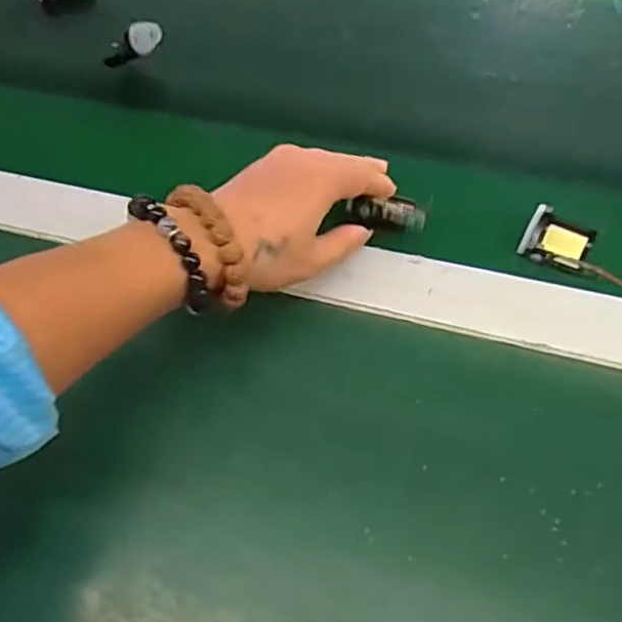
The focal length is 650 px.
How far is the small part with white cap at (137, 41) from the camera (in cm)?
53.5
